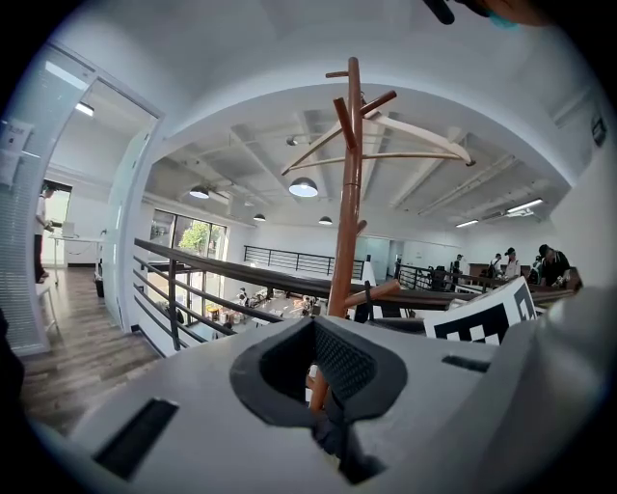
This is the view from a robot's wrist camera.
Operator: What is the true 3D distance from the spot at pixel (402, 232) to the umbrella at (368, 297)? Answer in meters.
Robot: 6.041 m or so.
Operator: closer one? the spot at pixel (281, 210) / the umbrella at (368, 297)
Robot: I'd say the umbrella at (368, 297).
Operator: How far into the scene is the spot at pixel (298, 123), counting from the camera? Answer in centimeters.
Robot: Somewhere near 236.7 cm.
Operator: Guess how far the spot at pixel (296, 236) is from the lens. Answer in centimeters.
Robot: I'd say 623.9 cm.
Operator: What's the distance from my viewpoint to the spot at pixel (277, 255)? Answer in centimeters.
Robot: 650.3 cm from the camera.
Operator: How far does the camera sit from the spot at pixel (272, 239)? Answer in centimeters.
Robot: Roughly 649.5 cm from the viewpoint.
